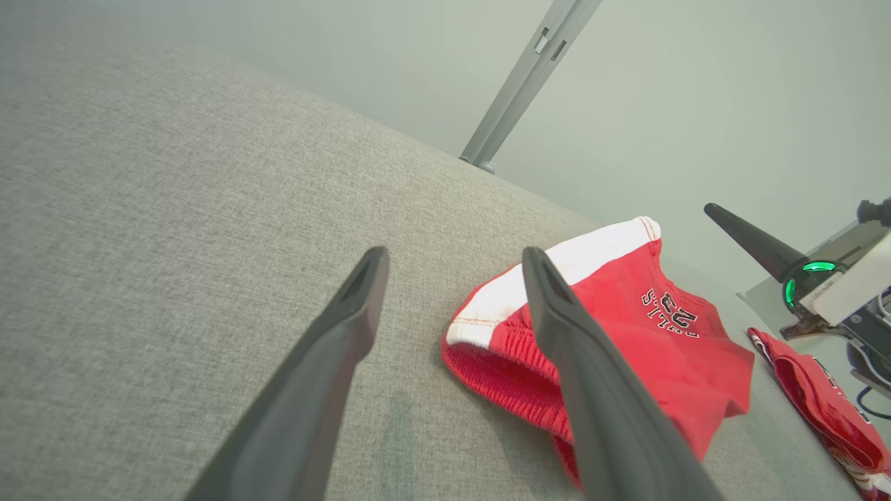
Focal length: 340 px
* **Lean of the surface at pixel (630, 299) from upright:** 70 degrees
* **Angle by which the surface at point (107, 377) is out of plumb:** 90 degrees
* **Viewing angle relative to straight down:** 52 degrees
